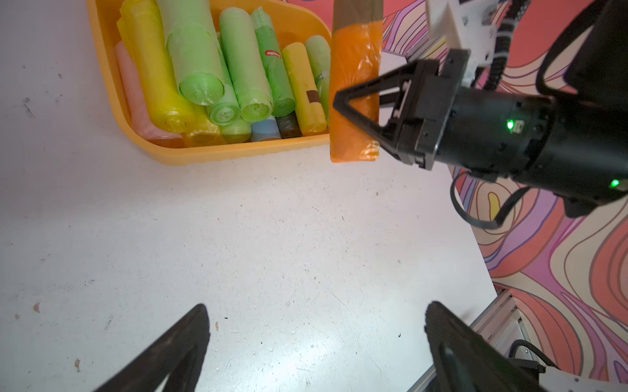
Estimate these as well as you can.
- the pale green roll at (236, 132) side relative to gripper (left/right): left
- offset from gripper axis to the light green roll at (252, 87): left by 3.1 in / up by 2.9 in
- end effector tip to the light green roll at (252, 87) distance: 10.4 in
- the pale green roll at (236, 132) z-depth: 12.1 in
